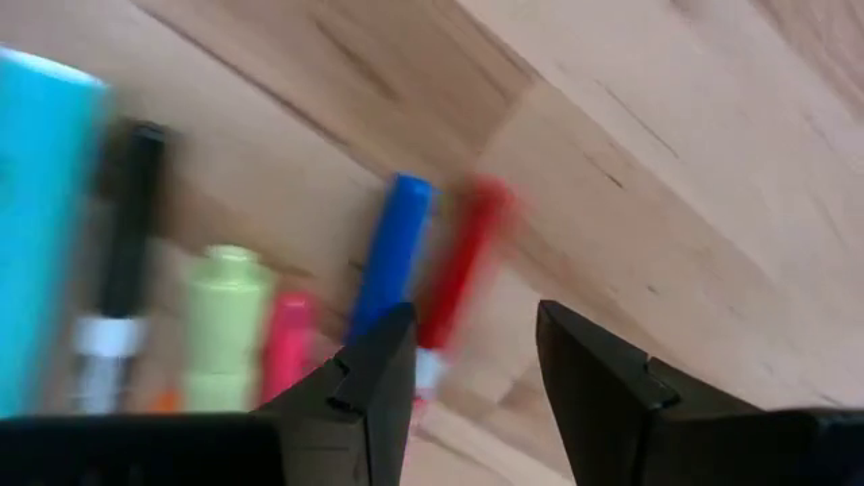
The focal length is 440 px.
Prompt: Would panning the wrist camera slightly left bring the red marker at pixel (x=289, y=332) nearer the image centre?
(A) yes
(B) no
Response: (A) yes

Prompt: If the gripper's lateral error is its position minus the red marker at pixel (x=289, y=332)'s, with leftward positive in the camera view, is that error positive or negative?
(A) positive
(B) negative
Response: (B) negative

